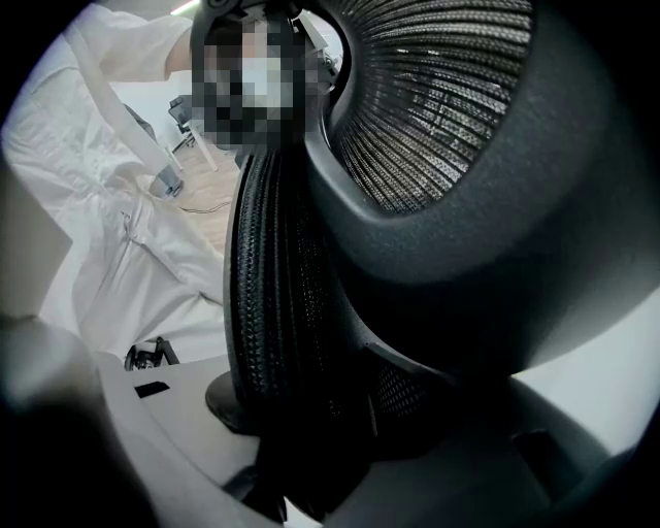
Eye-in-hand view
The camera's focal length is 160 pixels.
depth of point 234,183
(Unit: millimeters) Maybe 1602 millimeters.
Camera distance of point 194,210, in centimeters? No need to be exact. About 148 centimeters.
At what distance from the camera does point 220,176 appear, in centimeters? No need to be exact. It's 168 centimeters away.
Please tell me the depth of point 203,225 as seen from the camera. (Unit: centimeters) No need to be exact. I'd say 139 centimeters.
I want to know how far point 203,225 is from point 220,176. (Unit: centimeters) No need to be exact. 81 centimeters
